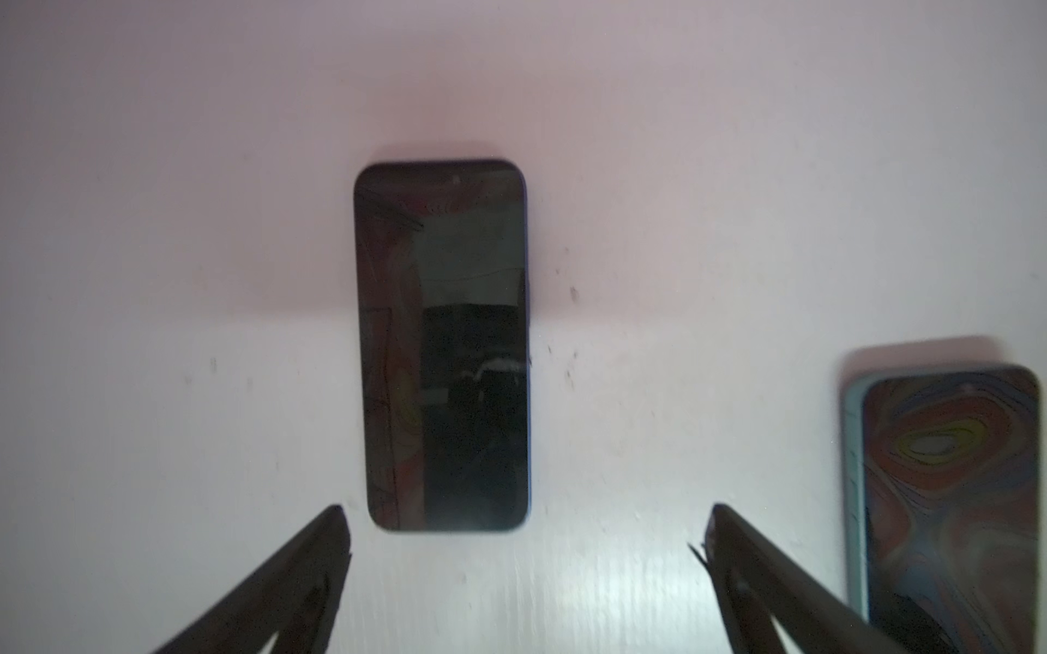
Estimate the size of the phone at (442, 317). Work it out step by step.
Real span: about 14.3 cm
Opposite edges: (439, 161), (448, 530)
Span in the image = sqrt((448 - 439)^2 + (530 - 161)^2) = 369 px
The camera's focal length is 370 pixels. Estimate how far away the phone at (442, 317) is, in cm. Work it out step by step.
Depth = focal length * real span / span in the image = 370 * 14.3 / 369 = 14.3 cm
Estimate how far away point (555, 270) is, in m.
0.156
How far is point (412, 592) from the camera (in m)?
0.165
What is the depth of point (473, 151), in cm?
15.5
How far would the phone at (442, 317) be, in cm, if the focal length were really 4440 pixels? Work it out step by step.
Depth = focal length * real span / span in the image = 4440 * 14.3 / 369 = 172.1 cm
